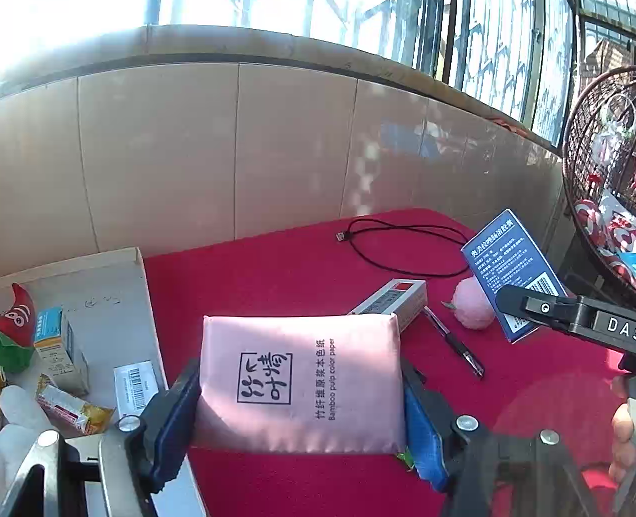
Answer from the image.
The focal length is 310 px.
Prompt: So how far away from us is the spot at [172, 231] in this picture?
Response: 0.382m

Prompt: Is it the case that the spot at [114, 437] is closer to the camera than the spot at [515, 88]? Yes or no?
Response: yes

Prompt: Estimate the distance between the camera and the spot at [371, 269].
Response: 0.418m

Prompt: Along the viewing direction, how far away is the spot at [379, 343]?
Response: 0.102m

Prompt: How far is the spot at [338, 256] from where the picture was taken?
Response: 0.437m

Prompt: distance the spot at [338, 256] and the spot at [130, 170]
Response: 0.302m

